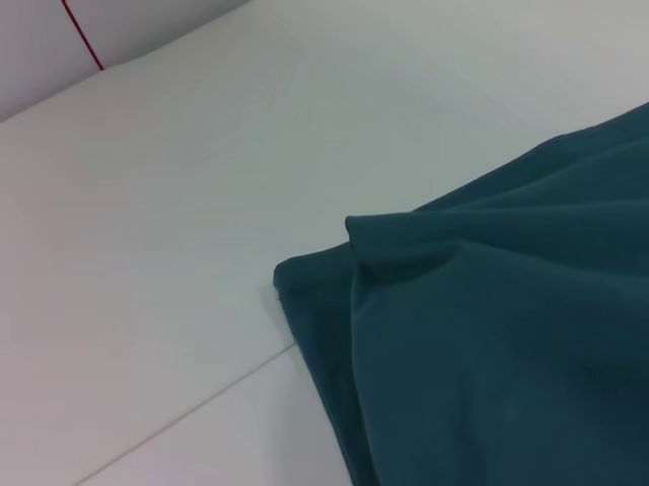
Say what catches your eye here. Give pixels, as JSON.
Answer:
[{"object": "shirt", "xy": [507, 344]}]

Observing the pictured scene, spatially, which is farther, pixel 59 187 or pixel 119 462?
pixel 59 187

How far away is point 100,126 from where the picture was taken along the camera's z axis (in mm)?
623

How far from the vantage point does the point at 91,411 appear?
317 mm

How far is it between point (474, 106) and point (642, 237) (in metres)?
0.176

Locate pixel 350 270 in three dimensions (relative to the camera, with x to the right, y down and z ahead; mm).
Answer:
(17, 12, 328)

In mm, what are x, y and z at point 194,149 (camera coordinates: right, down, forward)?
(-103, -82, 513)

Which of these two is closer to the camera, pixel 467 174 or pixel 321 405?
pixel 321 405

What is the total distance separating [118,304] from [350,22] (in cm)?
38.2

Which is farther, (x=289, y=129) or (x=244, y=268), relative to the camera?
(x=289, y=129)

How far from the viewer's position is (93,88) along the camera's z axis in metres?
0.722

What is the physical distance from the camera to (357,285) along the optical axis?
304 millimetres

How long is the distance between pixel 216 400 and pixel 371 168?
0.185 meters

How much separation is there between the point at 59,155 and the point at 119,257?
23.0 centimetres

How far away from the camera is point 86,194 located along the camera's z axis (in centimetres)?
51.2

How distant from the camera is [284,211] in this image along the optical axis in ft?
1.308

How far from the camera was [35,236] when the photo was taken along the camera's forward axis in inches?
19.10

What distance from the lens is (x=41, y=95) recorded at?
74.5cm
